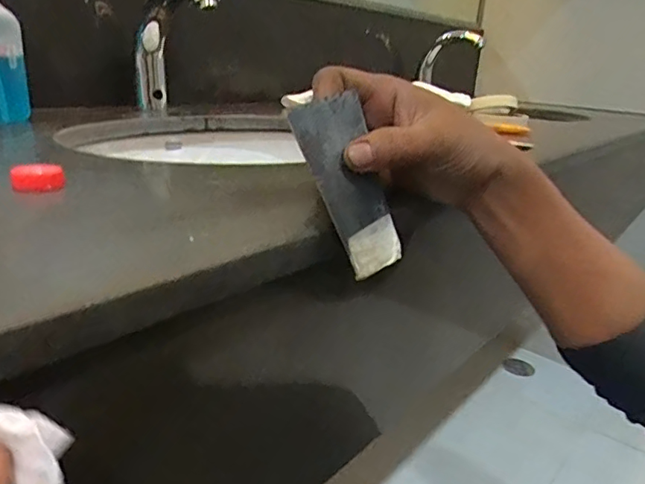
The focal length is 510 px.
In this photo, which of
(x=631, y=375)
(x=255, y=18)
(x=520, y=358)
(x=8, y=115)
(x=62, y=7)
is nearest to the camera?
(x=631, y=375)

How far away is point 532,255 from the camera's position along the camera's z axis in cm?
37.1

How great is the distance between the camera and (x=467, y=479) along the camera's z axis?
1203mm

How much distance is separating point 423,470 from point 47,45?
1.119 meters

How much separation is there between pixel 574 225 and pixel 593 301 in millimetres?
59

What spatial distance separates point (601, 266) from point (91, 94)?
66.9 cm

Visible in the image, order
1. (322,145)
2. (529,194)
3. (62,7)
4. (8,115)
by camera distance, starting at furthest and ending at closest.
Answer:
(62,7) > (8,115) > (529,194) > (322,145)

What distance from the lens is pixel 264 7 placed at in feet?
3.272

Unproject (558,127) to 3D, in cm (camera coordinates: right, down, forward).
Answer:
(60.7, -29.3, 132.2)

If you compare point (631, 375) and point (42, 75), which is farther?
point (42, 75)

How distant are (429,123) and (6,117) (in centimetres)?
49.0

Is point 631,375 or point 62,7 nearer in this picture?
point 631,375

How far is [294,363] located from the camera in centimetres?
67.4

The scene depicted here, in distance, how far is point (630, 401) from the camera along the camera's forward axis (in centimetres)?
40.3

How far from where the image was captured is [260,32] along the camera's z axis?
1039 millimetres

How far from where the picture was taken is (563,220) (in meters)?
0.357

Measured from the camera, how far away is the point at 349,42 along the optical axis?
1036 mm

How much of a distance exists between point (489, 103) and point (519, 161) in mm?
562

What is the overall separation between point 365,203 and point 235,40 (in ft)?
2.898

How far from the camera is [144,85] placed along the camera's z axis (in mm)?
737

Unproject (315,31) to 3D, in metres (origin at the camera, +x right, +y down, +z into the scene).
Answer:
(-0.014, -0.416, 1.018)

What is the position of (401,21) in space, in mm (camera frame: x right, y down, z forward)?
(177, -498, 1162)

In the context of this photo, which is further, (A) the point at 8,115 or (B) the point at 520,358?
(B) the point at 520,358
